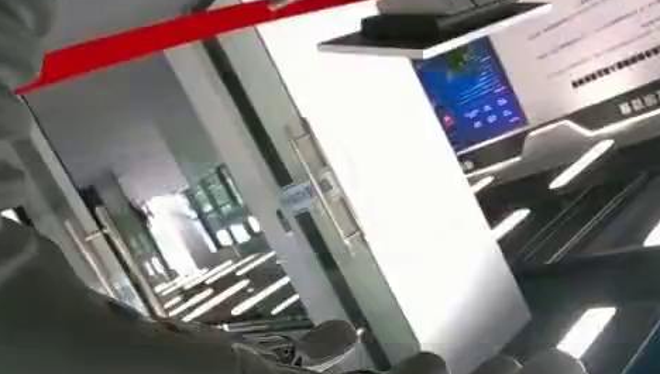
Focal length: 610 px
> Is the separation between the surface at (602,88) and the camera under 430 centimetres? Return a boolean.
False
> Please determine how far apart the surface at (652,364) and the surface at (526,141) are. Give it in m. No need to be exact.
Approx. 4.47 metres.
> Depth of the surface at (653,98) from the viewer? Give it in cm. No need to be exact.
Approx. 587 centimetres.
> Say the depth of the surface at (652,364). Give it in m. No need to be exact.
Approx. 2.38 metres.
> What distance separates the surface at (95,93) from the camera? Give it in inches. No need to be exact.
Approx. 160 inches.
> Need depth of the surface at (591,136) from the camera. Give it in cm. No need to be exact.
Approx. 620 centimetres.
